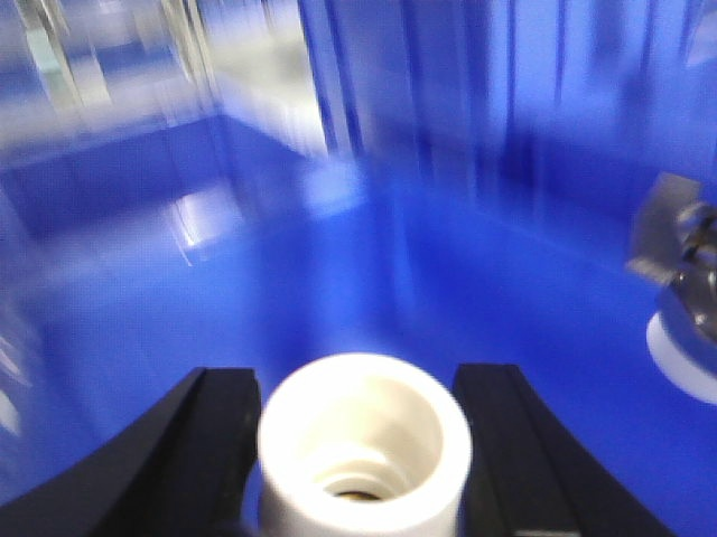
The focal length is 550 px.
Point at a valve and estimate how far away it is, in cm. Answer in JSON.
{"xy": [364, 442], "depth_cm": 10.3}
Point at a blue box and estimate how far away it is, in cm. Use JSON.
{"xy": [336, 269], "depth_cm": 48.0}
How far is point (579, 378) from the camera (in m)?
0.37
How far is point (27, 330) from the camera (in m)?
0.38
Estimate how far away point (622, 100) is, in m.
0.57
